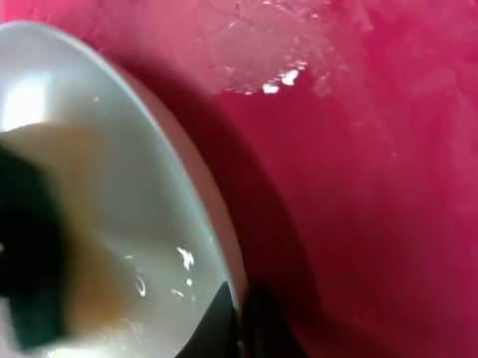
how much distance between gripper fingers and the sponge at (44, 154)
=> about 0.109 m
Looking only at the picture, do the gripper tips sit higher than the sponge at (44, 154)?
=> no
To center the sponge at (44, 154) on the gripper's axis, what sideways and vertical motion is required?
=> 0.088 m left / 0.022 m up
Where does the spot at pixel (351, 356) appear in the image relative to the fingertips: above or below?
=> below
